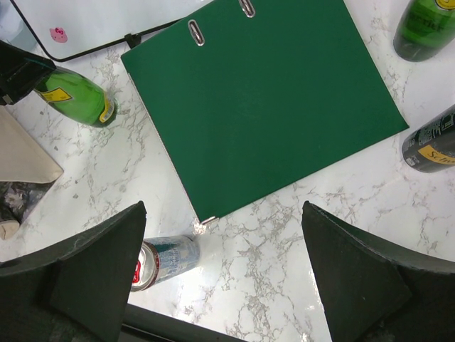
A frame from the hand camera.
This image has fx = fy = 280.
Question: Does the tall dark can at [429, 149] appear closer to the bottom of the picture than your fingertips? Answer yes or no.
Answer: no

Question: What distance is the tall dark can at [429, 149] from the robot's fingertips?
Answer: 0.268 m

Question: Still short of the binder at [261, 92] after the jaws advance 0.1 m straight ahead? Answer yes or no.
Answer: yes

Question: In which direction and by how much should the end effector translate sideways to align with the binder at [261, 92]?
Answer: right by 0.053 m

